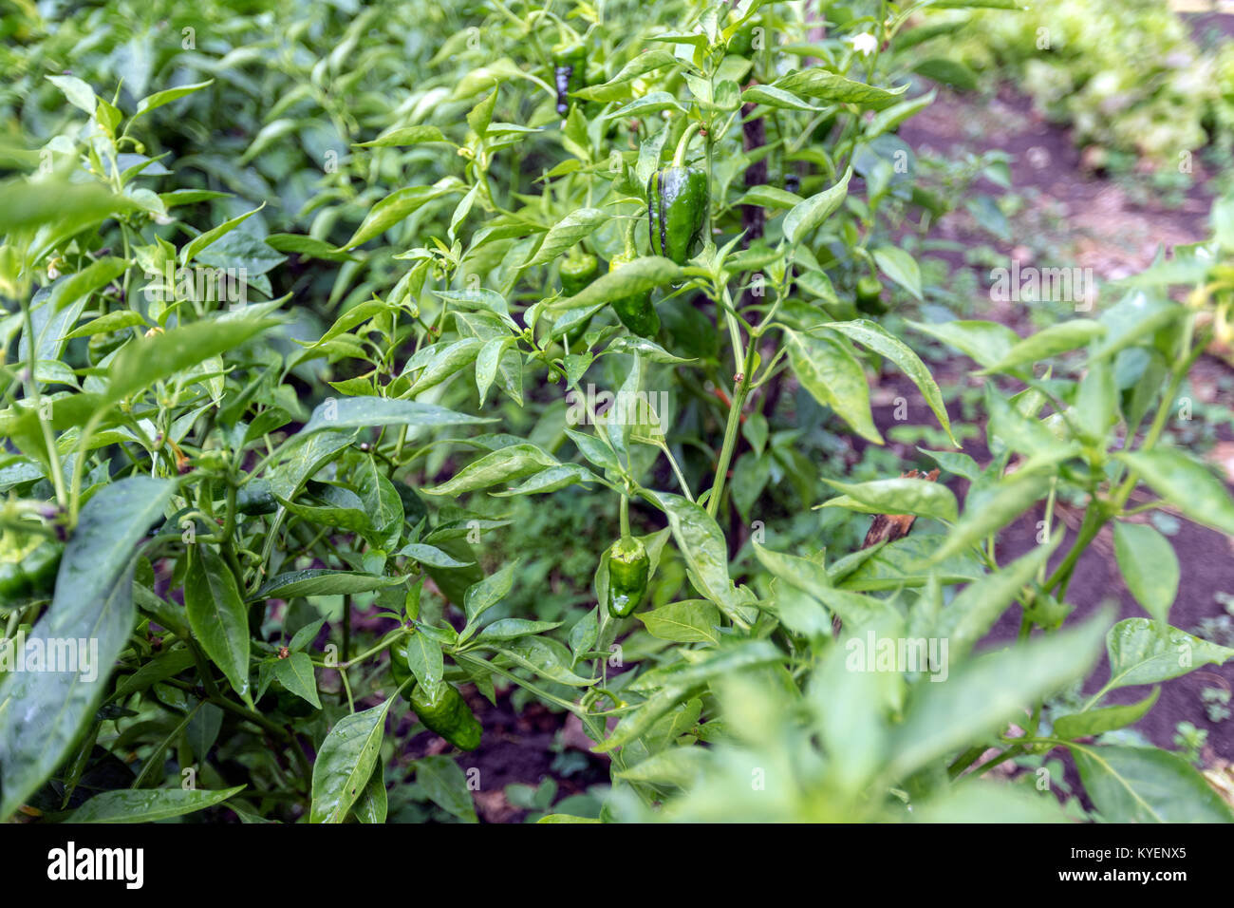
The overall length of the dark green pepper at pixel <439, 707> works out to 8.4 centimetres.
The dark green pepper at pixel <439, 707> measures 3.1 centimetres across.
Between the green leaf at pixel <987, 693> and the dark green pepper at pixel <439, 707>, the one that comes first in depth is the green leaf.
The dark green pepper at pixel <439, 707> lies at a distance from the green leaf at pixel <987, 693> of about 38.2 centimetres.
